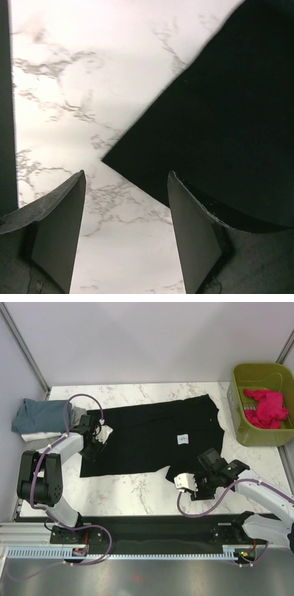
1. Work out how far the point at (56,132) is from the camera's viewpoint. Report lengths in inches.
6.8
2. Need the farther of the point at (49,129) and the point at (191,157) from the camera.
point at (191,157)
3. Depth reading at the point at (292,190) (inches)?
9.4
4. What distance separates the point at (201,73) from the camera (inches)?
7.0
5. How much further from the camera does the point at (218,95) appear to be than the point at (53,201) (inches)?
3.5
